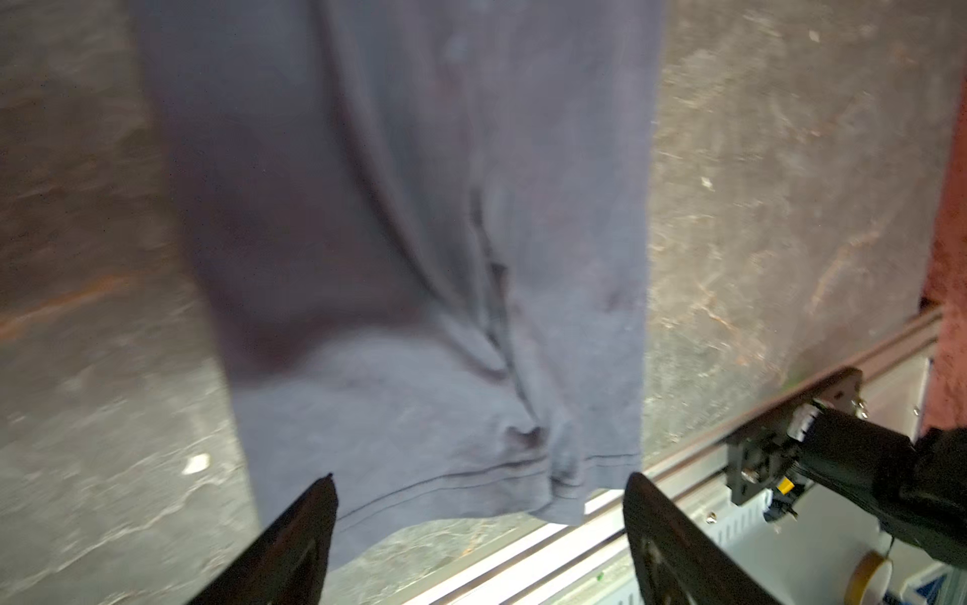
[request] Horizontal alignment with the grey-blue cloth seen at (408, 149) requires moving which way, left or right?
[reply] left
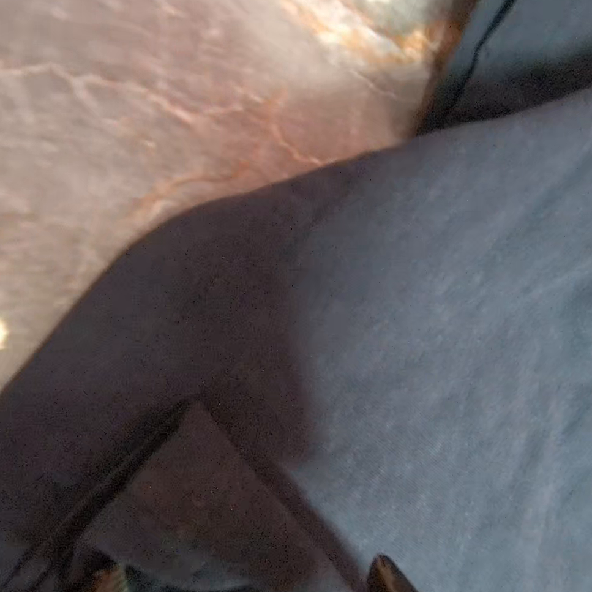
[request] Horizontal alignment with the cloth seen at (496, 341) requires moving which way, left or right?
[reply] right
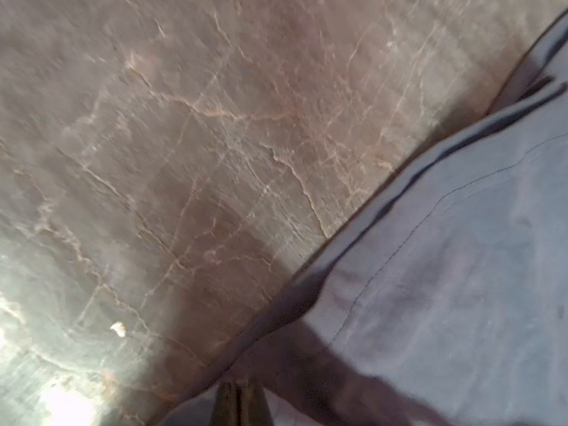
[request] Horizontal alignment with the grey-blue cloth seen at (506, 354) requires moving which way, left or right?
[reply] right
